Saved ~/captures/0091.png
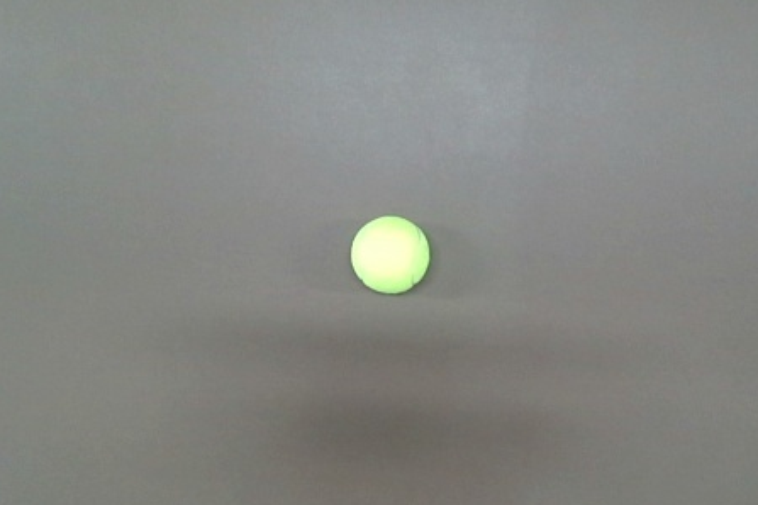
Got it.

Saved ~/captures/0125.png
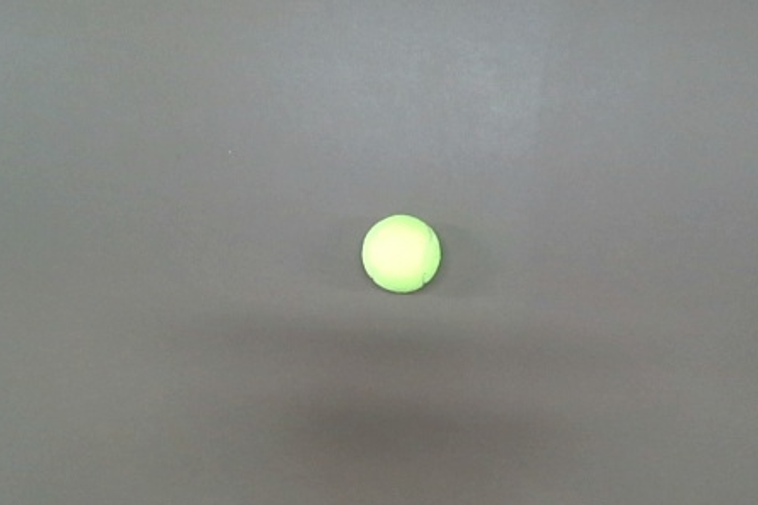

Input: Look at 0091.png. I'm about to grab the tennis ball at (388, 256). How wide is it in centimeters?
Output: 6.8 cm.
